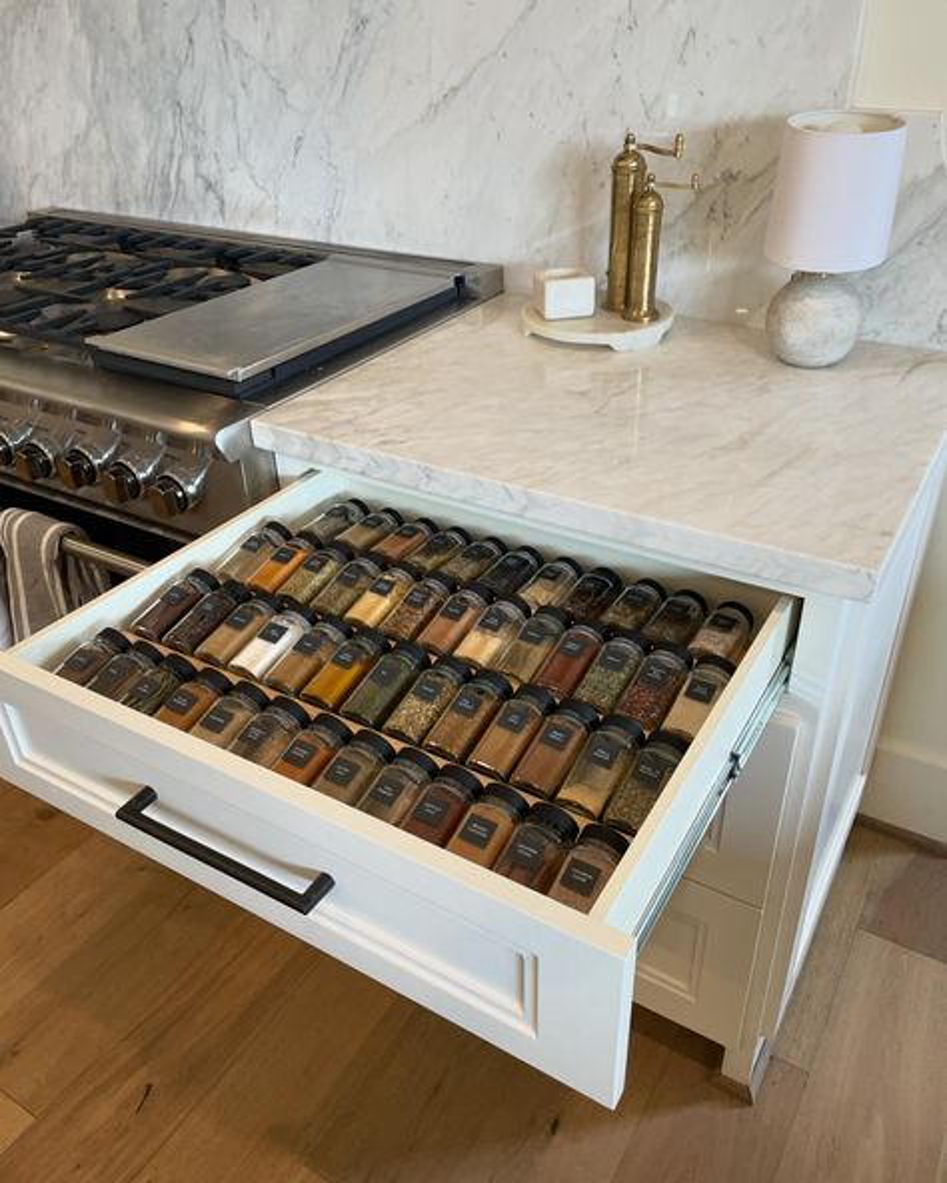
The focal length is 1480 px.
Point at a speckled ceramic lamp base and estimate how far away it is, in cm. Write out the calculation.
Location: (814, 320)
Opposite edges: (776, 354), (850, 286)
Span in the image = sqrt((850 - 776)^2 + (354 - 286)^2) = 100 px
Physical span: about 11.2 cm
Distance = focal length * physical span / span in the image = 1480 * 11.2 / 100 = 165.8 cm
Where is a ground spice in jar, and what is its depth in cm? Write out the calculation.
Location: (588, 866)
Opposite edges: (564, 902), (614, 830)
Span in the image = sqrt((614 - 564)^2 + (902 - 830)^2) = 88 px
Physical span: about 7.2 cm
Distance = focal length * physical span / span in the image = 1480 * 7.2 / 88 = 121.1 cm
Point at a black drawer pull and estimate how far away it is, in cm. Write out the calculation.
Location: (218, 858)
Opposite edges: (120, 808), (318, 902)
Span in the image = sqrt((318 - 120)^2 + (902 - 808)^2) = 219 px
Physical span: about 18.8 cm
Distance = focal length * physical span / span in the image = 1480 * 18.8 / 219 = 127.1 cm
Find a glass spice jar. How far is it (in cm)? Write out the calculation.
Location: (644, 782)
Opposite edges: (616, 828), (674, 736)
Span in the image = sqrt((674 - 616)^2 + (828 - 736)^2) = 109 px
Physical span: about 9.4 cm
Distance = focal length * physical span / span in the image = 1480 * 9.4 / 109 = 127.6 cm
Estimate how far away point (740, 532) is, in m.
1.374
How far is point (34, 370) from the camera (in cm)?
178.1
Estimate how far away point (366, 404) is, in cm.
167.0
